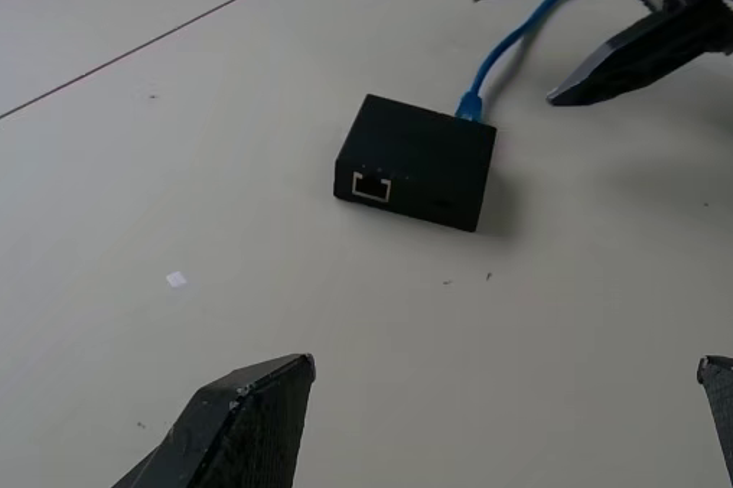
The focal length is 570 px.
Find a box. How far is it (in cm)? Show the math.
Location: (419, 159)
Opposite edges: (343, 143), (486, 180)
Apparent size = √((486 - 343)² + (180 - 143)²) = 148 px
Real size ≈ 5.7 cm
Depth = focal length × real size / apparent size = 570 × 5.7 / 148 = 22.0 cm
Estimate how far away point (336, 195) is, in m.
0.229
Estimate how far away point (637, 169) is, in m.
0.268
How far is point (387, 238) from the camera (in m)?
0.224
